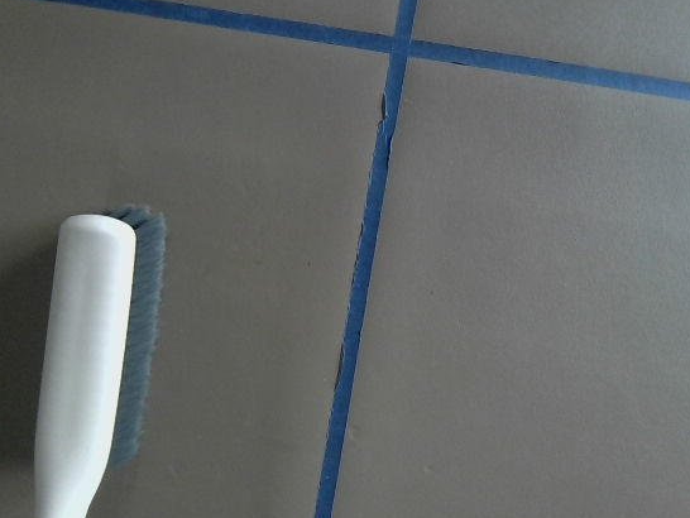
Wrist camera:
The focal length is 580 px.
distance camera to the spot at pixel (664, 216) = 0.34 metres
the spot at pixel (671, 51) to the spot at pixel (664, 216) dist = 0.10 metres
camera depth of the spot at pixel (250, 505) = 0.35 metres
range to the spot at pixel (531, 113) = 0.34 metres
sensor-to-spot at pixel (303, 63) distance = 0.34 metres
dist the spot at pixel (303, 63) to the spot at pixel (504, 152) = 0.13 metres
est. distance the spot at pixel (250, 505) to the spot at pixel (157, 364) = 0.10 metres
